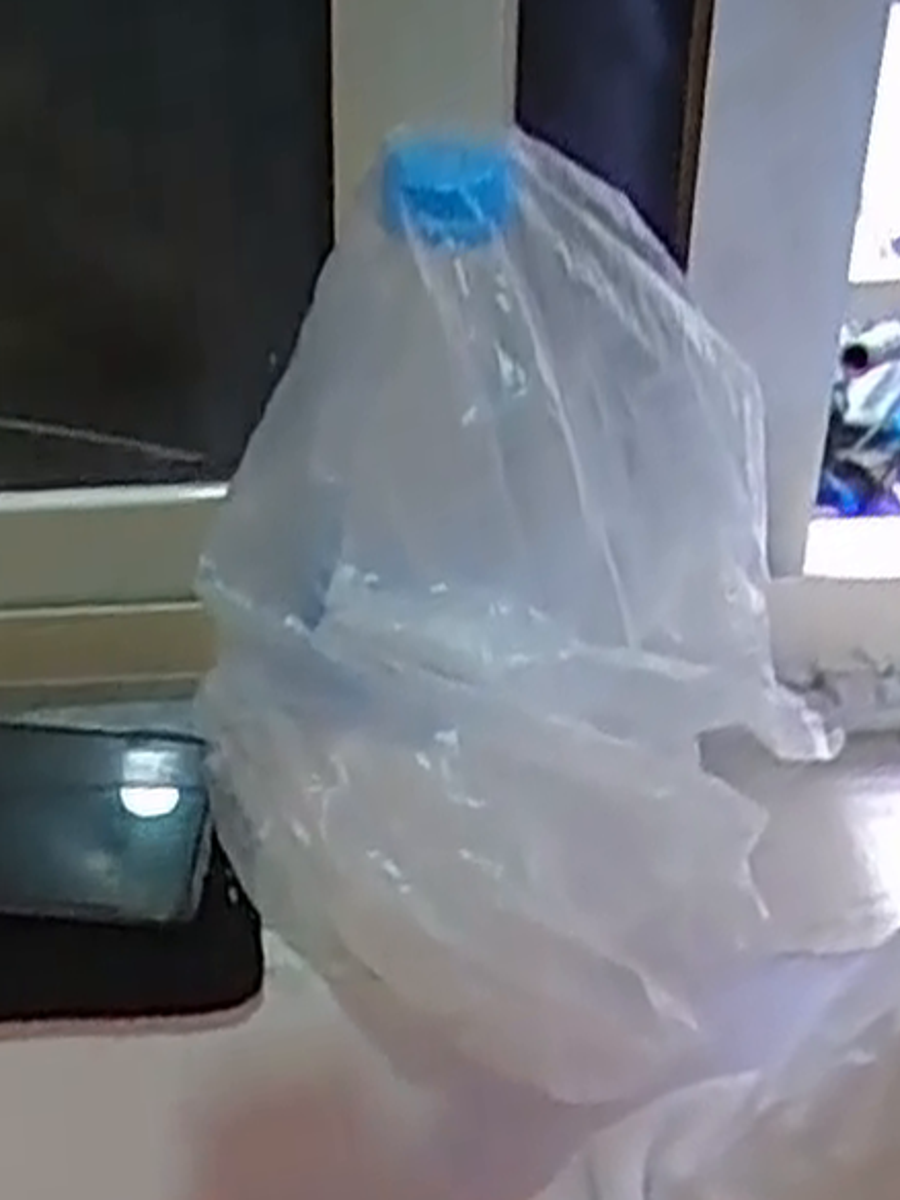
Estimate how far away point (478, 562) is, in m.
0.36
